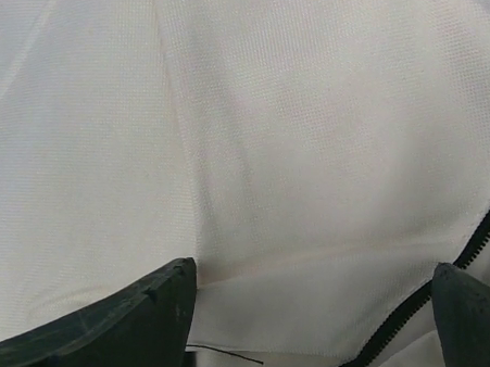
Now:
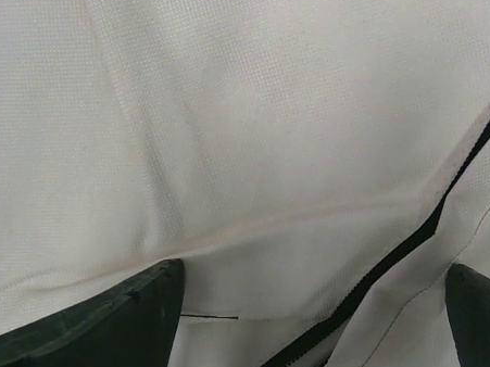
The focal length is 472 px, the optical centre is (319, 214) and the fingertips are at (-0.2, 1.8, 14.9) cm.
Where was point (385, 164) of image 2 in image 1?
[414, 211]
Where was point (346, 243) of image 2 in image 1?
[374, 282]
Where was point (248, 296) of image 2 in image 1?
[276, 329]
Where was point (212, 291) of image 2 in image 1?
[241, 322]
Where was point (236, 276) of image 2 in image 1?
[266, 308]
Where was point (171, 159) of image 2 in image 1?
[219, 191]
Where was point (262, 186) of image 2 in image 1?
[300, 222]
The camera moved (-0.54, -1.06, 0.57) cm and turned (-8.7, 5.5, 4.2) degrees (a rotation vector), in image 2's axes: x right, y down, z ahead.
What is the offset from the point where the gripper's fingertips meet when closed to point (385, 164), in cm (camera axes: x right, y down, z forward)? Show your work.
Same point in image 1: (414, 211)
Lens distortion: small
With the camera's turn undone = (414, 211) rotated by (8.7, -5.5, -4.2) degrees = (365, 134)
Parallax in y = 134 − 164 = -30 px
Pixels from centre = 134 − 214 = -80 px
Depth = (focal length × move down − pixels from centre × move ahead) ÷ parallax = (472 × (-1.06) − (-80) × 0.57) ÷ (-30) = (-500.32 − (-45.6)) ÷ (-30) = -454.72 ÷ (-30) = 15.2 cm
Right of the camera = (x − centre x) × depth ÷ focal length = (385 − 319) × 15.2 ÷ 472 = 2.1 cm
Down from the camera = (y − centre y) × depth ÷ focal length = (164 − 214) × 15.2 ÷ 472 = -1.6 cm
Offset = (right, down, depth) − fingertips = (2.1, -1.6, 15.2) − (-0.2, 1.8, 14.9) = (2.3, -3.4, 0.3) cm
Between the fingers? no
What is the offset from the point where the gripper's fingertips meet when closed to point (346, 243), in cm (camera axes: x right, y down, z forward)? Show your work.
Same point in image 1: (374, 282)
Lens distortion: small
With the camera's turn undone = (374, 282) rotated by (8.7, -5.5, -4.2) degrees = (330, 207)
Parallax in y = 207 − 243 = -36 px
Pixels from centre = 207 − 214 = -7 px
Depth = (focal length × move down − pixels from centre × move ahead) ÷ parallax = (472 × (-1.06) − (-7) × 0.57) ÷ (-36) = (-500.32 − (-3.99)) ÷ (-36) = -496.33 ÷ (-36) = 13.8 cm
Right of the camera = (x − centre x) × depth ÷ focal length = (346 − 319) × 13.8 ÷ 472 = 0.8 cm
Down from the camera = (y − centre y) × depth ÷ focal length = (243 − 214) × 13.8 ÷ 472 = 0.8 cm
Offset = (right, down, depth) − fingertips = (0.8, 0.8, 13.8) − (-0.2, 1.8, 14.9) = (1.0, -1.0, -1.1) cm
Between the fingers? maybe
